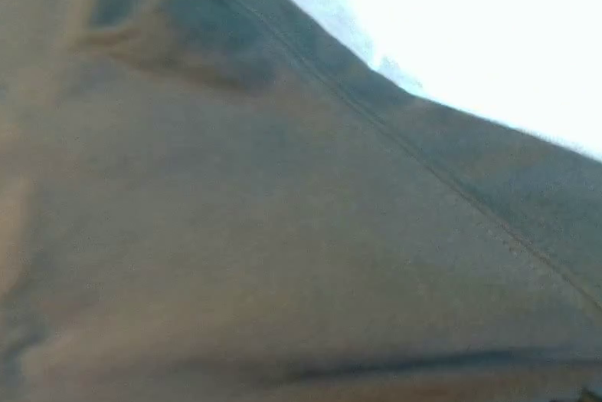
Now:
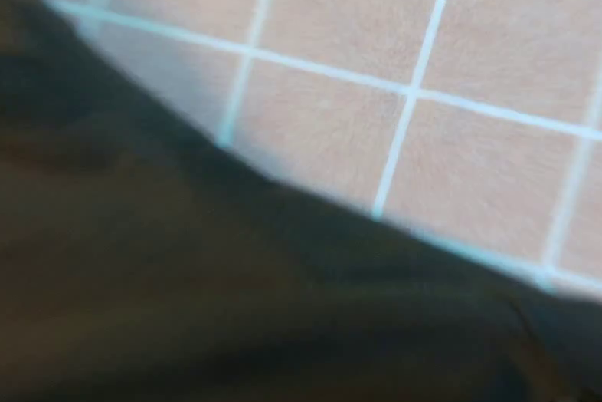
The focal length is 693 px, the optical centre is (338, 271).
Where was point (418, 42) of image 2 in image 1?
out of view
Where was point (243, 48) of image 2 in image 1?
out of view
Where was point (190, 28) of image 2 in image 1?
out of view
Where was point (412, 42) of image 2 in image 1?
out of view
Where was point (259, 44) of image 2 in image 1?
out of view
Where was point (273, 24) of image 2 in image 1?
out of view
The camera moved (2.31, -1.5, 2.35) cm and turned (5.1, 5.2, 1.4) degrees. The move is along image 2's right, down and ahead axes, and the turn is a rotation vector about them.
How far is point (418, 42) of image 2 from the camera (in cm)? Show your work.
In image 1: out of view, so can't triangulate
Depth by eye ≈ 19.3 cm
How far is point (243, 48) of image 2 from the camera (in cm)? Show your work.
In image 1: out of view, so can't triangulate
Depth by eye ≈ 19.8 cm
